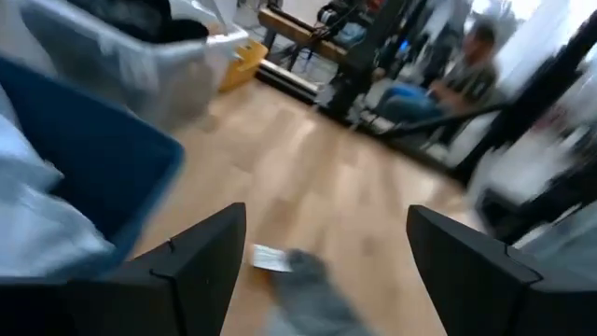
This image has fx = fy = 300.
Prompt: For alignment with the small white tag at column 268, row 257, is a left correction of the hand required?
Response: Yes

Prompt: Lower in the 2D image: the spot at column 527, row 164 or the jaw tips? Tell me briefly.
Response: The jaw tips are lower in the 2D image.

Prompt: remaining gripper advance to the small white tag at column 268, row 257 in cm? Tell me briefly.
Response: Still 18.4 centimetres.

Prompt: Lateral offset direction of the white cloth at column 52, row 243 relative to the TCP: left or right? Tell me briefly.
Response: Left, judging by the image.

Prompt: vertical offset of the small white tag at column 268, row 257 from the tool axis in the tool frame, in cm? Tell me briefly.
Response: You'd move 14.8 centimetres down.

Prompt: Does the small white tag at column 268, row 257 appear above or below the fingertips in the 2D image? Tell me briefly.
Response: The small white tag at column 268, row 257 appears below the fingertips in the 2D image.

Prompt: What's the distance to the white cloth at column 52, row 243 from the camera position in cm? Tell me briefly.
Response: About 13.1 centimetres.

